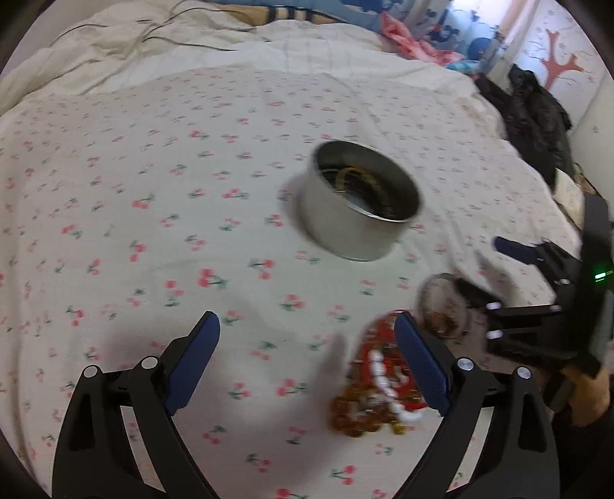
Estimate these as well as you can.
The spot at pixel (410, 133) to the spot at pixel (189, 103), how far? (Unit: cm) 33.3 centimetres
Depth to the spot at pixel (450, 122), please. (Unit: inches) 15.8 inches
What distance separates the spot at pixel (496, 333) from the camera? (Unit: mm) 119 millimetres
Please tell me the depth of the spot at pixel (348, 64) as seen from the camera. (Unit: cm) 44.7 centimetres
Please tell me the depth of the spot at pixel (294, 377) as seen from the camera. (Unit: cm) 13.2 centimetres
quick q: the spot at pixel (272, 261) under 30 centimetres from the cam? Yes
